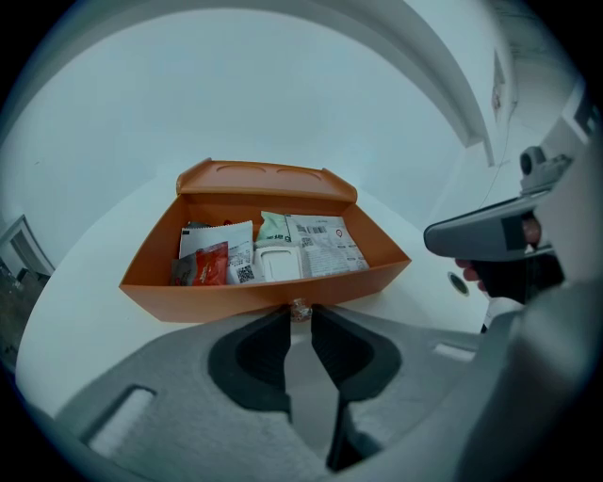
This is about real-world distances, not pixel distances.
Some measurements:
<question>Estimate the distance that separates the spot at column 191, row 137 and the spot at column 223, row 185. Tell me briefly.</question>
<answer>14.2 inches</answer>
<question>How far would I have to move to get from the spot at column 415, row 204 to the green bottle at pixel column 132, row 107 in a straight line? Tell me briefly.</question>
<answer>I can't see the green bottle here.</answer>
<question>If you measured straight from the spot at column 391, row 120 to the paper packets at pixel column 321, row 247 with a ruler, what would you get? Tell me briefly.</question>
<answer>roughly 24.4 inches</answer>
